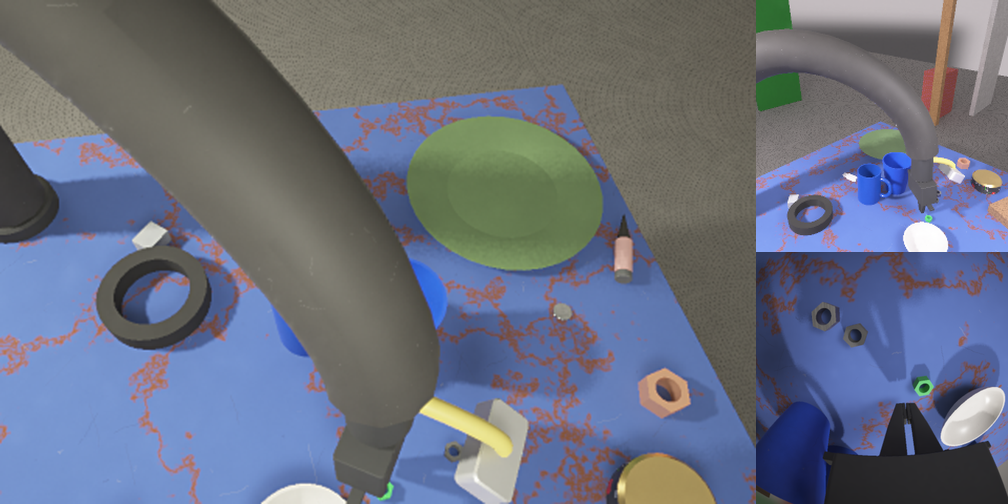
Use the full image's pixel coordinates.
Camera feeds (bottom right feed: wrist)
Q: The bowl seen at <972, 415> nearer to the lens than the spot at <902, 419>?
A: No
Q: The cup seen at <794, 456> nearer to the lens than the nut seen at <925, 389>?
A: Yes
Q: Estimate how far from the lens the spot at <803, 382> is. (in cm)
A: I'd estimate 11.3 cm.
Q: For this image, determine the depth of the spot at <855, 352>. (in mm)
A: Maybe 102 mm.
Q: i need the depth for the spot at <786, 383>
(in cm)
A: Looks like 11.3 cm.
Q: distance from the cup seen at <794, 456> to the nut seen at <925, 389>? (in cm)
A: Around 12.8 cm.
